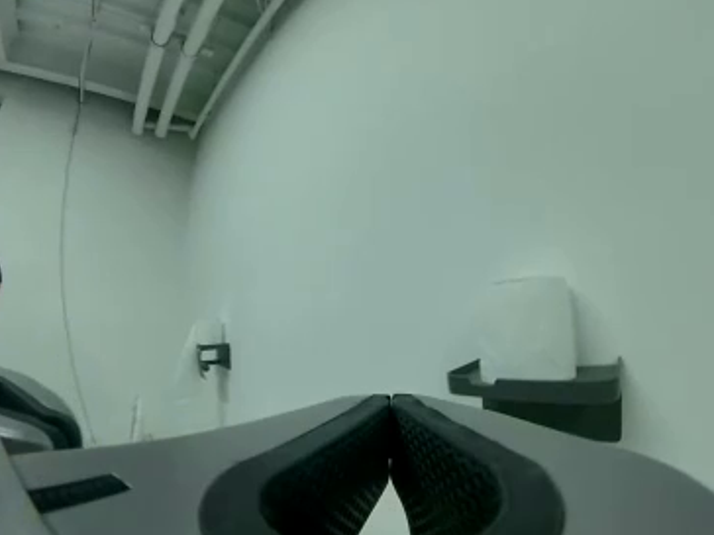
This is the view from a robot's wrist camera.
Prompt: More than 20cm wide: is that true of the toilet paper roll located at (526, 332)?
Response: no

